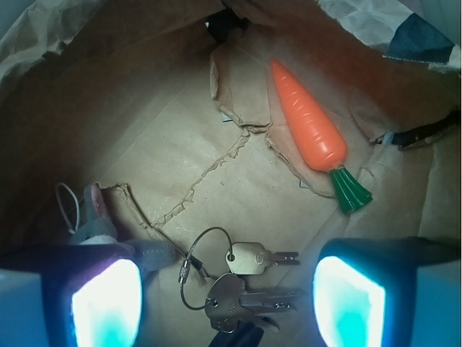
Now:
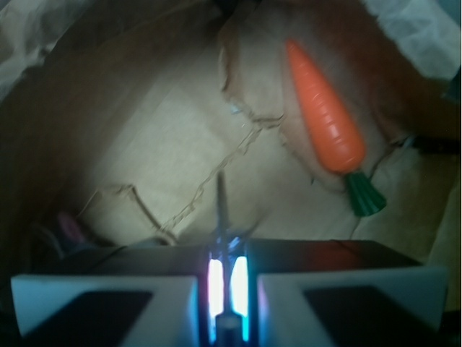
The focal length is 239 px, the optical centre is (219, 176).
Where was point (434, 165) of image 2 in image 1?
[412, 155]
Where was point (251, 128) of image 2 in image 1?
[240, 134]
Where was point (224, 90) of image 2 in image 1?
[215, 100]
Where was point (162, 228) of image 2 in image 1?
[152, 225]
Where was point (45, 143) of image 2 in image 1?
[54, 136]
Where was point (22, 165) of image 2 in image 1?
[30, 150]
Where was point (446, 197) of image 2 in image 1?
[426, 179]
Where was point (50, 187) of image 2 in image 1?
[52, 180]
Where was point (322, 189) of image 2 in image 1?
[309, 191]
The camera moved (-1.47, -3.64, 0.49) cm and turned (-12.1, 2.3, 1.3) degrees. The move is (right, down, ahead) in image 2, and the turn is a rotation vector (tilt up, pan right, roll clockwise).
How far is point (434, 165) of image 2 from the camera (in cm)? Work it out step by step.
Match in image 1: (412, 155)
Lens distortion: too large to triangulate
Estimated depth ~ 12.5 cm
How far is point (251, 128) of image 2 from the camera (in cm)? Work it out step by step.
Match in image 1: (240, 134)
Lens distortion: small
Corrected for the turn = (240, 134) rotated by (12.1, -2.3, -1.3) degrees = (230, 79)
Parallax in y = 79 - 128 = -49 px
Pixels from centre = 79 - 176 = -97 px
Depth = (focal length * move down - pixels from centre * move ahead) / parallax = (239 * (-3.64) - (-97) * 0.49) / (-49) = (-869.96 - (-47.53)) / (-49) = -822.43 / (-49) = 16.8 cm
